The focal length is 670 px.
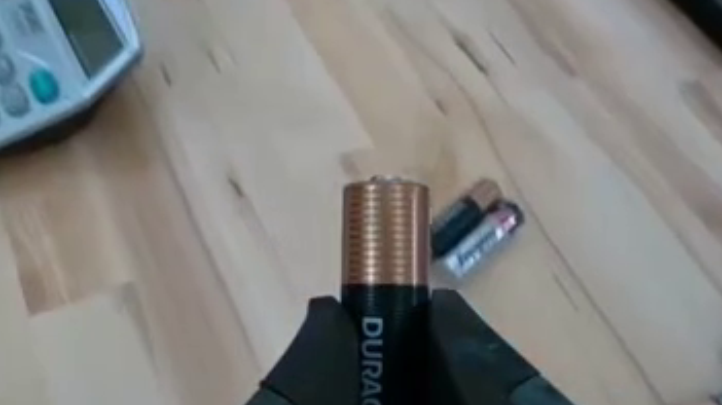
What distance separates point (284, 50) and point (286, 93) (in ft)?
0.102

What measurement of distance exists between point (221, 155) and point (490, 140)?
13.4cm

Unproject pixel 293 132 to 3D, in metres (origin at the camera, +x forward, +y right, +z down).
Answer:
(0.327, -0.034, -0.034)

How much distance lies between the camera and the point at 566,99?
366 mm

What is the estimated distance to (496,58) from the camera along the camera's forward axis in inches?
14.79

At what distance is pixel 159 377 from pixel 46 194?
0.102 meters

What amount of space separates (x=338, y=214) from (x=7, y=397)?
0.511 feet

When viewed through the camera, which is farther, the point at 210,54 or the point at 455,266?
the point at 210,54

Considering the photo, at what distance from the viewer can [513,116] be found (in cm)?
35.4

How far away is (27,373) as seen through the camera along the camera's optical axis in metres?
0.243

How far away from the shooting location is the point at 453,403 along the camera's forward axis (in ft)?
0.240

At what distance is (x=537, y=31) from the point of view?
0.393 metres

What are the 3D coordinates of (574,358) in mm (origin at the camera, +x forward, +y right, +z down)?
(284, 88, 65)

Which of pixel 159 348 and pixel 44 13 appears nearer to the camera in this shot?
pixel 159 348

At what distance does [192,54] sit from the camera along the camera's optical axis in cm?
34.5

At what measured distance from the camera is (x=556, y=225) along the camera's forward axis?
1.051ft

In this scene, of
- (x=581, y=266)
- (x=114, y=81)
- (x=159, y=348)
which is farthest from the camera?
(x=581, y=266)
